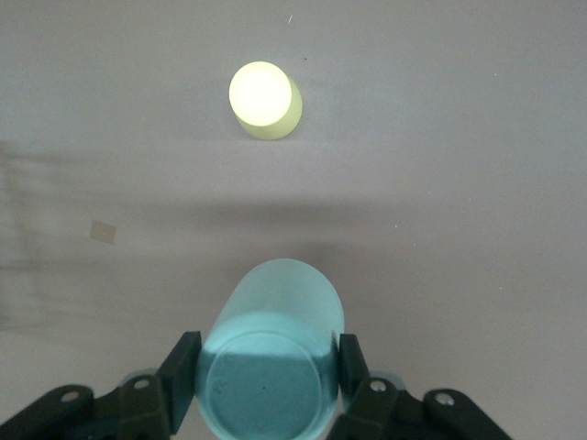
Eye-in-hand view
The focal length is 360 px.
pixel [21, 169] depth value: 416 mm.
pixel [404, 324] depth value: 445 mm.
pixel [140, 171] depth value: 414 mm.
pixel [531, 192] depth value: 410 mm.
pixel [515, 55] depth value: 382 mm.
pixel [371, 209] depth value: 417 mm.
